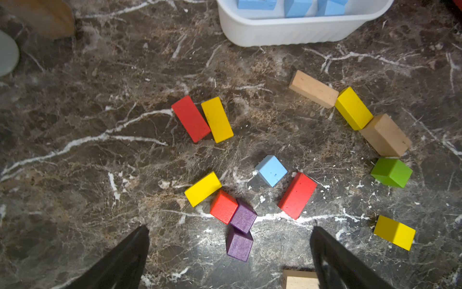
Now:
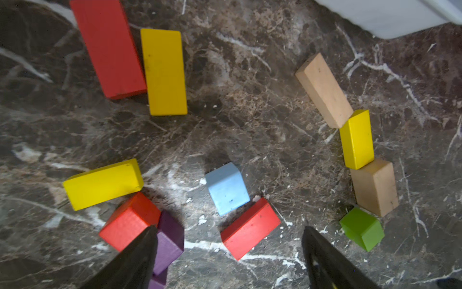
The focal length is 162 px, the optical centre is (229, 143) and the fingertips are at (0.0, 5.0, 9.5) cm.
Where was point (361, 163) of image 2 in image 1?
[363, 123]
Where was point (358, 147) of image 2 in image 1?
[355, 113]
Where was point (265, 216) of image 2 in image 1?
[304, 182]
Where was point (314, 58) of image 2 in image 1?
[295, 74]
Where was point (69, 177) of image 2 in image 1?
[185, 190]
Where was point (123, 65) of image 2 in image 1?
[198, 123]
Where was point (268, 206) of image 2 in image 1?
[303, 176]
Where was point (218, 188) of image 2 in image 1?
[265, 168]
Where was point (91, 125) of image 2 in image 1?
[188, 160]
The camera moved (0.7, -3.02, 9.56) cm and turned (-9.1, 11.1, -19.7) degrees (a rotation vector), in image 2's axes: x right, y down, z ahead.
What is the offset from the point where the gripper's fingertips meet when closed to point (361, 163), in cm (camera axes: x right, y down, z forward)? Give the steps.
Match in image 1: (363, 123)
Lens distortion: small
Without the rotation = (363, 123) rotated by (9.1, -11.1, 19.7) degrees = (321, 138)
Parallax in x = 321 - 361 = -40 px
Pixels from centre = 321 - 229 = 92 px
Depth = (focal length × move right - pixels from centre × move ahead) / parallax = (162 × 0.7 - 92 × 9.56) / (-40) = (113.4 - 879.52) / (-40) = -766.12 / (-40) = 19.2 cm
Right of the camera ≈ 15.7 cm
Down from the camera ≈ 2.2 cm
From the fingertips = (right, down, depth) - fingertips = (15.7, 2.2, 19.2) - (0.0, 5.0, 9.5) = (15.7, -2.8, 9.7) cm
Between the fingers? no
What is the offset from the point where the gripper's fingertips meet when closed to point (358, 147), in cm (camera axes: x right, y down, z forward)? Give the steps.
Match in image 1: (355, 113)
Lens distortion: small
Without the rotation = (355, 113) rotated by (9.1, -11.1, 19.7) degrees = (319, 127)
Parallax in x = 319 - 358 = -39 px
Pixels from centre = 319 - 229 = 90 px
Depth = (focal length × move right - pixels from centre × move ahead) / parallax = (162 × 0.7 - 90 × 9.56) / (-39) = (113.4 - 860.4) / (-39) = -747 / (-39) = 19.2 cm
Right of the camera ≈ 15.4 cm
Down from the camera ≈ 0.3 cm
From the fingertips = (right, down, depth) - fingertips = (15.4, 0.3, 19.2) - (0.0, 5.0, 9.5) = (15.4, -4.7, 9.7) cm
Between the fingers? no
